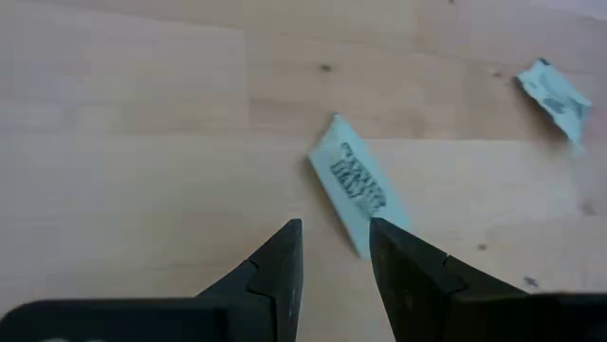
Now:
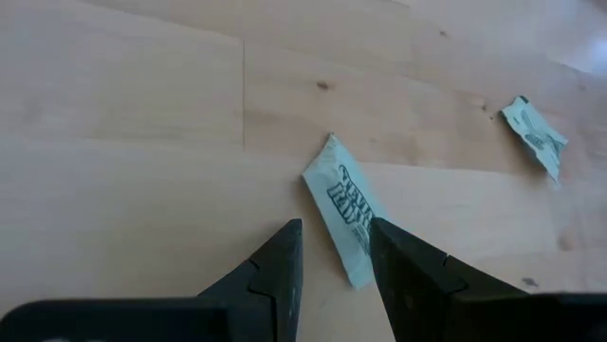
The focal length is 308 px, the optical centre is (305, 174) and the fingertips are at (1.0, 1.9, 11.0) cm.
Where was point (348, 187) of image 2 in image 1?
[352, 163]
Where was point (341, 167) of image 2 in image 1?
[345, 145]
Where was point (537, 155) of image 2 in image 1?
[555, 119]
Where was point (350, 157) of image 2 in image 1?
[354, 134]
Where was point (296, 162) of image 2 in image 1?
[302, 143]
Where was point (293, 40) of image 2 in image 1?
[293, 26]
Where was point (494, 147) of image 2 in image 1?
[510, 115]
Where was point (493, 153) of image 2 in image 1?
[509, 121]
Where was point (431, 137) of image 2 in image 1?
[437, 110]
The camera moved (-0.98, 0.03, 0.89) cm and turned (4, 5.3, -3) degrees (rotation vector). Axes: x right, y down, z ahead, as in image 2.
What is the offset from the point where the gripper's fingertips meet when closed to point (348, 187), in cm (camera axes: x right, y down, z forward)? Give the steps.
Match in image 1: (352, 163)
Lens distortion: small
Corrected for the turn = (352, 163) rotated by (-4, -5.3, 3) degrees = (323, 186)
Parallax in x = 323 - 348 = -25 px
Pixels from centre = 323 - 305 = 18 px
Depth = (focal length · move right - pixels from centre · move ahead) / parallax = (308 · (-0.98) - 18 · 0.89) / (-25) = (-301.84 - 16.02) / (-25) = -317.86 / (-25) = 12.7 cm
Right of the camera = (x - centre x) · depth / focal length = (348 - 305) · 12.7 / 308 = 1.8 cm
Down from the camera = (y - centre y) · depth / focal length = (187 - 174) · 12.7 / 308 = 0.5 cm
Offset = (right, down, depth) - fingertips = (1.8, 0.5, 12.7) - (1.0, 1.9, 11.0) = (0.8, -1.4, 1.7) cm
Between the fingers? no
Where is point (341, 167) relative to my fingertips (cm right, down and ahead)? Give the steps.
Match in image 1: (345, 145)
Lens distortion: small
Corrected for the turn = (345, 145) rotated by (-4, -5.3, 3) degrees = (317, 168)
Parallax in x = 317 - 341 = -24 px
Pixels from centre = 317 - 305 = 12 px
Depth = (focal length · move right - pixels from centre · move ahead) / parallax = (308 · (-0.98) - 12 · 0.89) / (-24) = (-301.84 - 10.68) / (-24) = -312.52 / (-24) = 13.0 cm
Right of the camera = (x - centre x) · depth / focal length = (341 - 305) · 13.0 / 308 = 1.5 cm
Down from the camera = (y - centre y) · depth / focal length = (167 - 174) · 13.0 / 308 = -0.3 cm
Offset = (right, down, depth) - fingertips = (1.5, -0.3, 13.0) - (1.0, 1.9, 11.0) = (0.5, -2.2, 2.0) cm
Between the fingers? no
